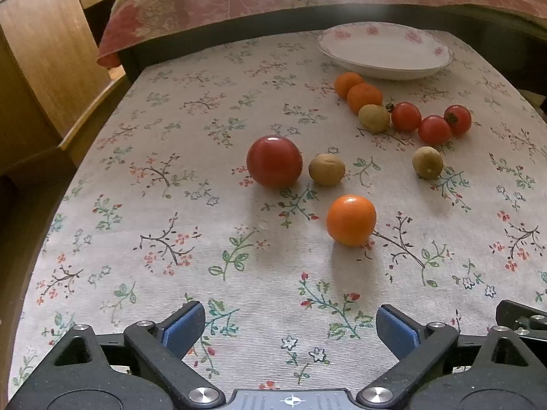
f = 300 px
Compared to 0.05 m, is the small orange fruit seen at 351,220 wider?
no
How far is the small orange fruit seen at 351,220 away from the floral cloth seen at 162,220, in m? Use a full sentence.
The distance of the small orange fruit seen at 351,220 from the floral cloth seen at 162,220 is about 0.152 m.
Any idea how far the red tomato seen at 458,118 is from the white plate seen at 372,49, in m? Use a full sentence.
The estimated distance from the white plate seen at 372,49 to the red tomato seen at 458,118 is 0.206 m.
When you look at this picture and think about how far things are from the camera, which would you say is nearer, the small orange fruit seen at 351,220 or the floral cloth seen at 162,220? Use a full sentence.
In the depth comparison of the small orange fruit seen at 351,220 and the floral cloth seen at 162,220, the closer one is the small orange fruit.
